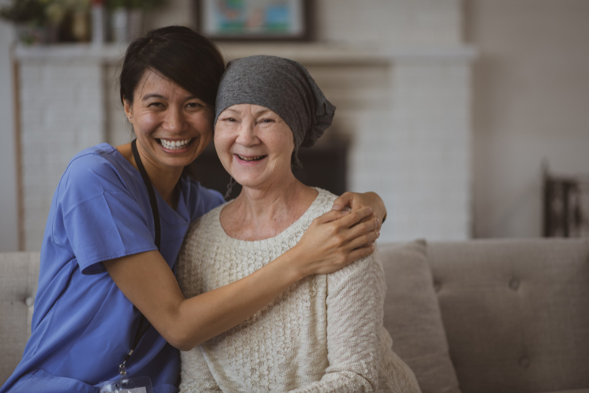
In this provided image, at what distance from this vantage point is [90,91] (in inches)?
149

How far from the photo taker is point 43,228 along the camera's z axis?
12.7ft

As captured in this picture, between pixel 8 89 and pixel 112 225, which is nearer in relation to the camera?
pixel 112 225

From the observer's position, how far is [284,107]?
1133mm

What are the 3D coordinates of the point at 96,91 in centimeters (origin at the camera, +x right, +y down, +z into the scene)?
(-148, -79, 379)

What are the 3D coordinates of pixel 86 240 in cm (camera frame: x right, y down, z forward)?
(-44, 9, 107)

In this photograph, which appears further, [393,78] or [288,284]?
[393,78]

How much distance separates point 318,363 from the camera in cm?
113

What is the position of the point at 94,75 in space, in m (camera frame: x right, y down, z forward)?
(-1.49, -0.90, 3.77)

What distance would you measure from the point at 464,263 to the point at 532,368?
0.38 metres

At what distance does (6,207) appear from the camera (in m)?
4.02

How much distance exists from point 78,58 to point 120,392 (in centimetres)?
325

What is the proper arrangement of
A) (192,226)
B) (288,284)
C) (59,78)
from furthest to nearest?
1. (59,78)
2. (192,226)
3. (288,284)

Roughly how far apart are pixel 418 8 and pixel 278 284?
11.5 ft

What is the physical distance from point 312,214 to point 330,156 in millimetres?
2901

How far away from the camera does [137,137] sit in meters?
1.30

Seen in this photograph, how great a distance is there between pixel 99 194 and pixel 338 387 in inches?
25.7

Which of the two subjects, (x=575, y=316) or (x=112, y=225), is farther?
(x=575, y=316)

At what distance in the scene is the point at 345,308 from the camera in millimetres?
1086

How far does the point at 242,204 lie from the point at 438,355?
2.44ft

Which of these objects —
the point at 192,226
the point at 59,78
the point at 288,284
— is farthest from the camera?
the point at 59,78

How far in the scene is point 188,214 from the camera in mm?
1398

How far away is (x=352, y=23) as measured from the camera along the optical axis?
4.02m
